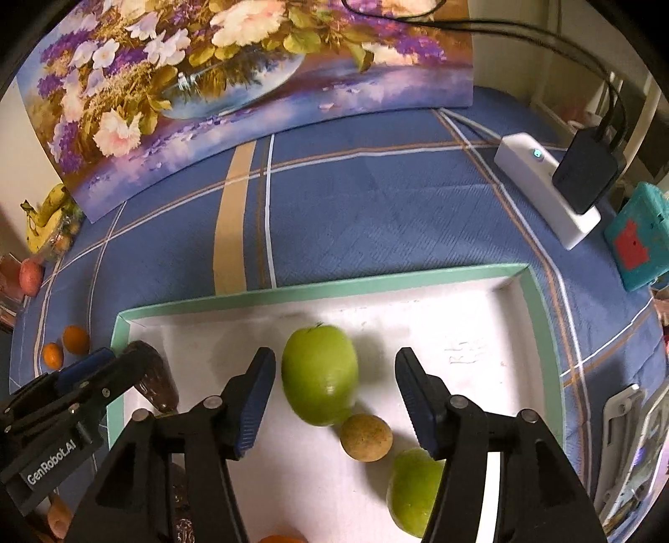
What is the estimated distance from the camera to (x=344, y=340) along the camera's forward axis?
0.397 feet

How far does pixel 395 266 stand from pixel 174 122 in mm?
287

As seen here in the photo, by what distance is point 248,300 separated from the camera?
0.470ft

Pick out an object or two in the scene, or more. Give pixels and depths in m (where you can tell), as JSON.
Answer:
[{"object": "white power strip", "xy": [542, 192], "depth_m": 0.151}, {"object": "green apple", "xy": [319, 374], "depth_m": 0.108}, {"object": "white tray", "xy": [318, 288], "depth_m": 0.135}, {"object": "black adapter", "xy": [586, 171]}]

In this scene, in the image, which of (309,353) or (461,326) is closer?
(309,353)

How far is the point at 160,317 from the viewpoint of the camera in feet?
0.507

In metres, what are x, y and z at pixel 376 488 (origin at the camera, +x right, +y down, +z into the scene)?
(0.024, 0.113, 0.109)

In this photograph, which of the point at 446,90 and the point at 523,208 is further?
the point at 446,90

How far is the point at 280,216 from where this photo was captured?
0.608ft

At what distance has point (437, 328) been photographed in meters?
0.142

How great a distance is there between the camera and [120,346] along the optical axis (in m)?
0.146

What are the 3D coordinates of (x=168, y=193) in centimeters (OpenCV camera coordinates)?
(-19.3, -11.0, 24.1)

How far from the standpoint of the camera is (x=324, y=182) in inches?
7.76

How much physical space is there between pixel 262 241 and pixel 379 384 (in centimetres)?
12.4

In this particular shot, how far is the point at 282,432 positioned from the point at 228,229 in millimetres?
153

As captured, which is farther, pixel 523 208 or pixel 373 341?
pixel 523 208

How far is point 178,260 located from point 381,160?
0.195m

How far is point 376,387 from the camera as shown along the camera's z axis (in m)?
0.134
